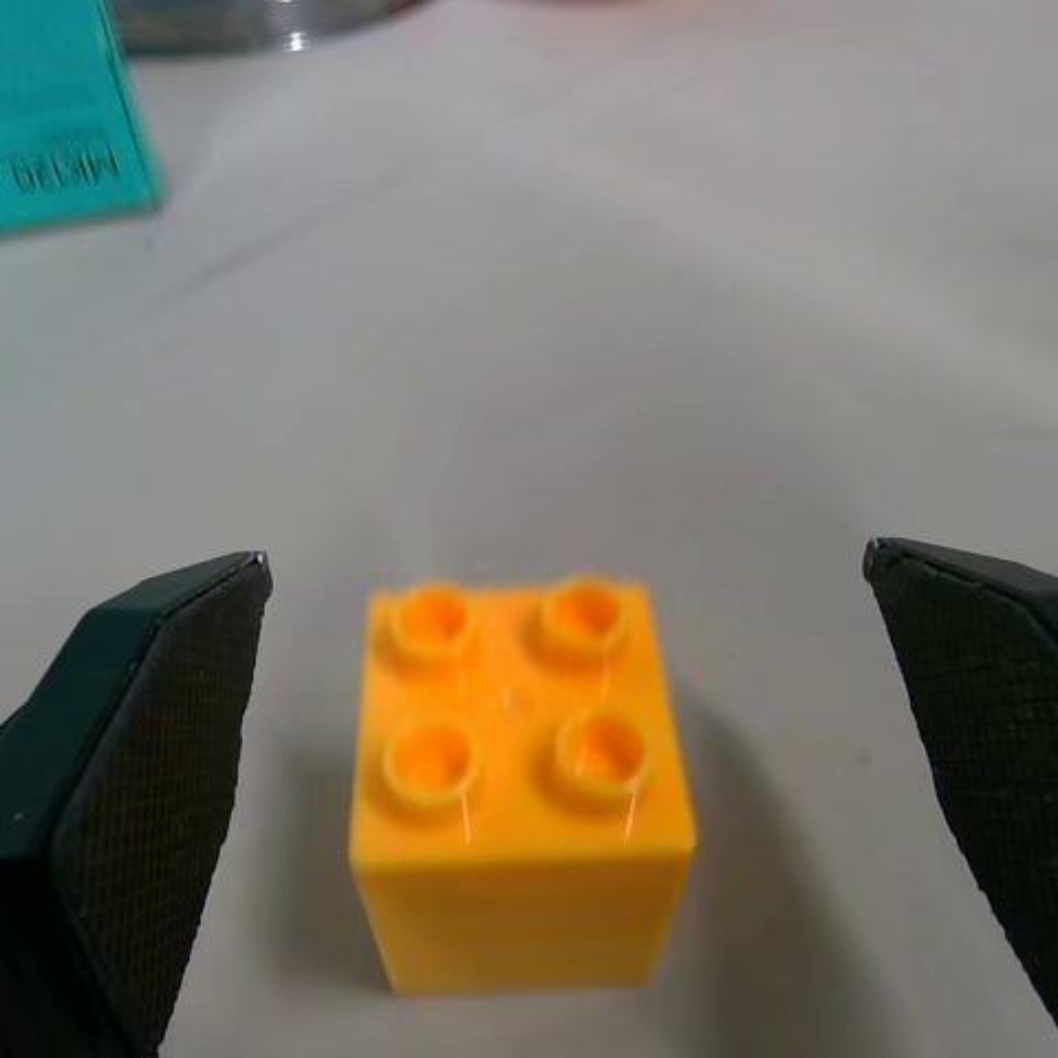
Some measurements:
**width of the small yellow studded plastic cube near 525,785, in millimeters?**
roughly 32 millimeters

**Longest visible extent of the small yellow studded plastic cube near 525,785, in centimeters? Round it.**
roughly 5 centimeters

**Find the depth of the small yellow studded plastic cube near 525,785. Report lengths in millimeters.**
roughly 84 millimeters

